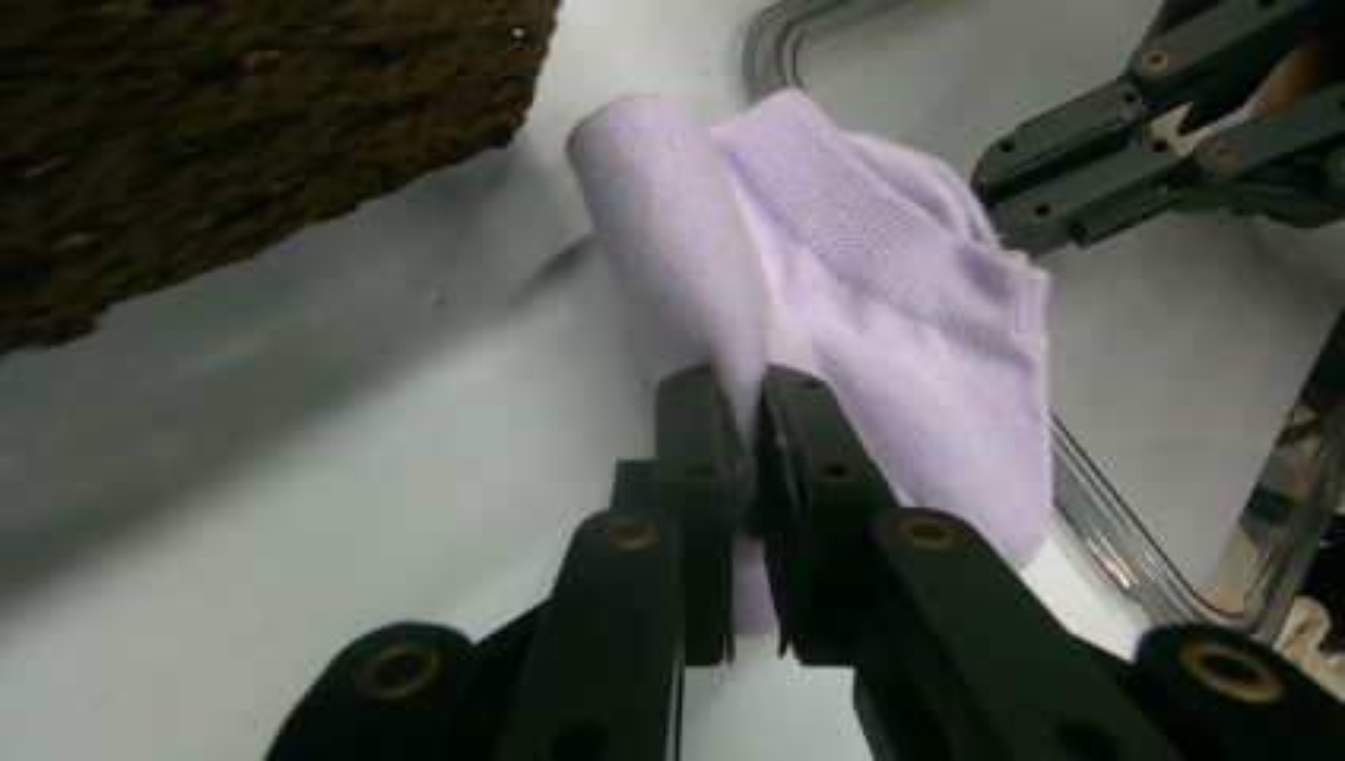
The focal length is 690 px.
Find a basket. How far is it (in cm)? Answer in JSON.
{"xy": [210, 122], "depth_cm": 8.5}
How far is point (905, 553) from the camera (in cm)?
6.5
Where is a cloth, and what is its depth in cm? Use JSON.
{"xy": [797, 239], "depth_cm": 11.2}
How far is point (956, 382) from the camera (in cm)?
10.3
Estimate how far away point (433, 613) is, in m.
0.108
